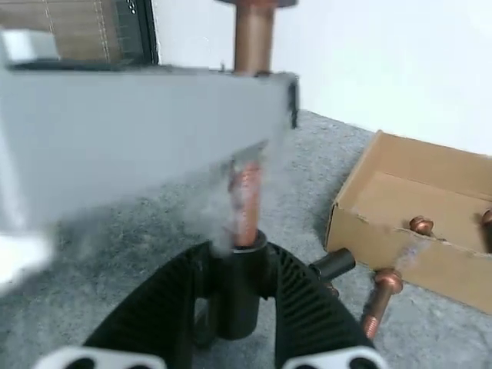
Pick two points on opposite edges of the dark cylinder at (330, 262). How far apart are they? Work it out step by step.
Actual span ≈ 1.7 cm
Endpoints: (327, 255), (338, 275)
Span in pixels = √((338 - 327)² + (275 - 255)²) = 23 px
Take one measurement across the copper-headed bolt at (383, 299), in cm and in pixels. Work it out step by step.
Actual span ≈ 5.2 cm
Endpoints: (374, 336), (392, 268)
Span in pixels = √((392 - 374)² + (336 - 268)²) = 70 px
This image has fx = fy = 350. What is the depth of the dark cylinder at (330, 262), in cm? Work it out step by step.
Distance from the camera = focal length × actual span / span in pixels = 350 × 1.7 / 23 = 25.9 cm
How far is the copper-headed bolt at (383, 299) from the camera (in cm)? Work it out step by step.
Distance from the camera = focal length × actual span / span in pixels = 350 × 5.2 / 70 = 26.0 cm
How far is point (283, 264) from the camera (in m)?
0.114
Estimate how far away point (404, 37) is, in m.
0.417
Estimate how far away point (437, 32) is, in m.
0.392
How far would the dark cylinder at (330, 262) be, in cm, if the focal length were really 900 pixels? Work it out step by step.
Distance from the camera = focal length × actual span / span in pixels = 900 × 1.7 / 23 = 66.5 cm
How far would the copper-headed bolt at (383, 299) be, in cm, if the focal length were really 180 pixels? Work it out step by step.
Distance from the camera = focal length × actual span / span in pixels = 180 × 5.2 / 70 = 13.4 cm
